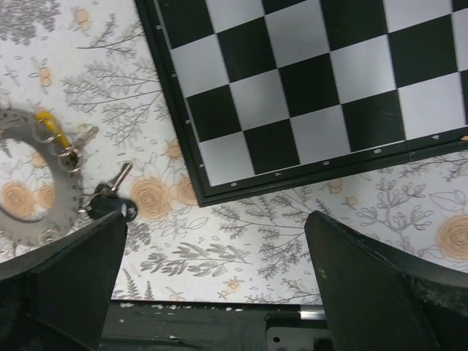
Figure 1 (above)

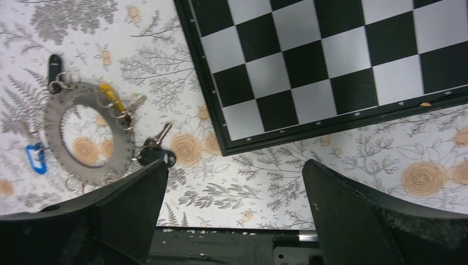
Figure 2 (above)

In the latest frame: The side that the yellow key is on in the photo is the left.
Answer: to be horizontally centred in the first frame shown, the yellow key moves right.
